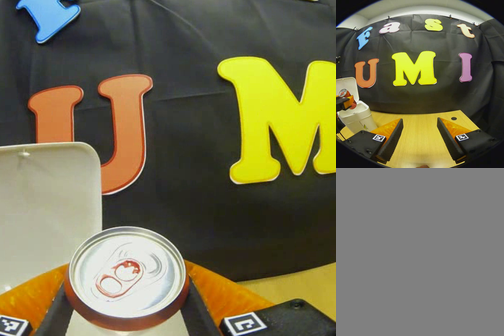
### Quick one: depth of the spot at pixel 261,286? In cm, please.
Depth: 49.9 cm.

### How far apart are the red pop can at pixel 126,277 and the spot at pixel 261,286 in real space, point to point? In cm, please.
About 55.3 cm, straight-line.

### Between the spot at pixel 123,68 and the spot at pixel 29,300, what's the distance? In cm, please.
Close to 50.9 cm.

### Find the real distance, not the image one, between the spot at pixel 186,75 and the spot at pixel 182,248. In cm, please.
About 42.3 cm apart.

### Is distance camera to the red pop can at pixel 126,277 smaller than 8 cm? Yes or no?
No

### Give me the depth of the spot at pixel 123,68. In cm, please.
Looks like 46.8 cm.

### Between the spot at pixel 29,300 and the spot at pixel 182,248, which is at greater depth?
The farther one is the spot at pixel 182,248.

